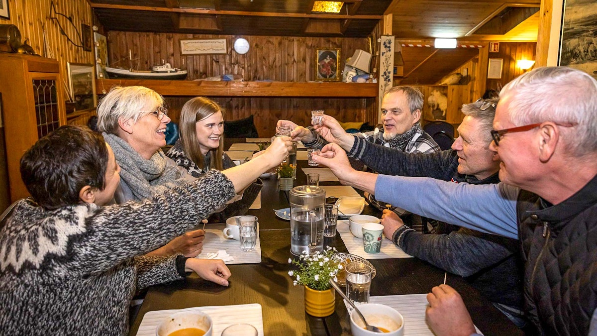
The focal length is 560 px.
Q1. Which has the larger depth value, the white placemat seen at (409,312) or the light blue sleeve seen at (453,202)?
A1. The light blue sleeve

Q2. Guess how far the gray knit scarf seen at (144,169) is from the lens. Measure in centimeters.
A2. 195.9 centimeters

